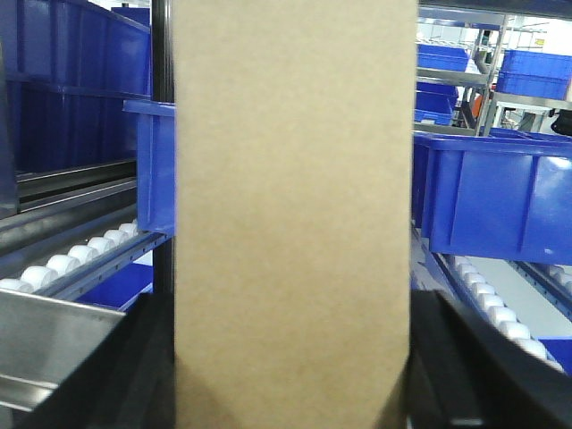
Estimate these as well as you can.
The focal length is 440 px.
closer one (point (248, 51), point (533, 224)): point (248, 51)
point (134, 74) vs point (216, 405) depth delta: 93.7 centimeters
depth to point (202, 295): 8.9 centimeters
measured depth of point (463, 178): 66.3 centimeters
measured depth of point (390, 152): 8.7 centimeters
